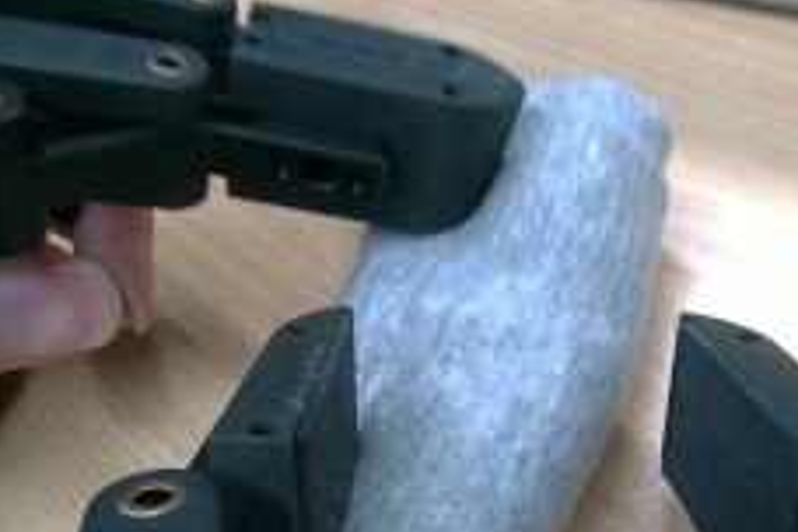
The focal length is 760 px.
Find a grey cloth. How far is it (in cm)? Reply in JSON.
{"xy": [498, 302], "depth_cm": 10.6}
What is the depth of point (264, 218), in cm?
17.5
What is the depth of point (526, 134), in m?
0.116
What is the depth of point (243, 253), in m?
0.171
